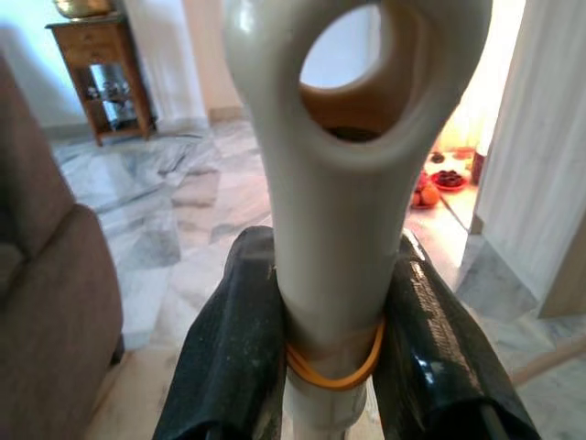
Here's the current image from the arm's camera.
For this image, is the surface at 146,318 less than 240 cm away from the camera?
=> Yes
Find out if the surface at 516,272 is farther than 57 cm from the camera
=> Yes
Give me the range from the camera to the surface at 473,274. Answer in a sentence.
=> From where the picture was taken, the surface at 473,274 is about 111.6 cm away.
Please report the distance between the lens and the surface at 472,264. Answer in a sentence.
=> In this image, the depth of the surface at 472,264 is roughly 115.0 cm.
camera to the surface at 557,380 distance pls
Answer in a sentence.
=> The distance between the lens and the surface at 557,380 is 82.6 cm.
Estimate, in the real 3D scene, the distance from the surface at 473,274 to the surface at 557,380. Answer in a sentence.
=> As the crow flies, the surface at 473,274 to the surface at 557,380 is 35.1 cm.
